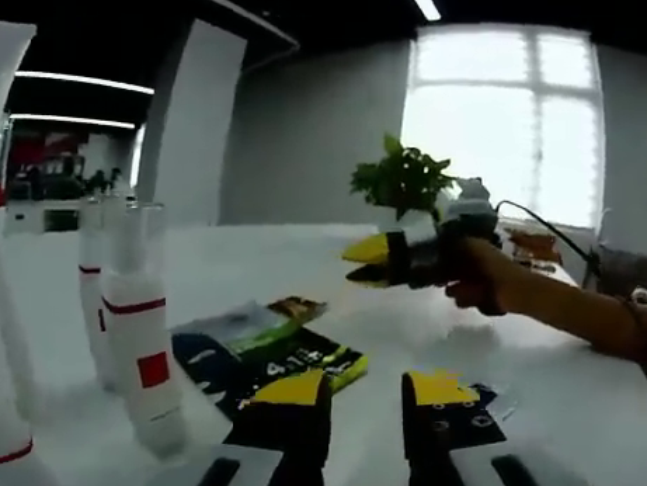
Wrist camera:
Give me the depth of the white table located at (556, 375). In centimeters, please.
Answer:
Estimated at 18.2 centimeters.
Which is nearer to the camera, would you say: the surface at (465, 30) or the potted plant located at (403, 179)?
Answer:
The potted plant located at (403, 179) is the nearer one.
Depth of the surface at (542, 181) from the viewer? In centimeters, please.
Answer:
174.7 centimeters, roughly.
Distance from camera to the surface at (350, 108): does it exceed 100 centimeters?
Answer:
yes
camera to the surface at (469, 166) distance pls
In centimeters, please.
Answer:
208.7 centimeters.
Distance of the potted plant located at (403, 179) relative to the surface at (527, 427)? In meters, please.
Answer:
Straight line: 0.858 meters.
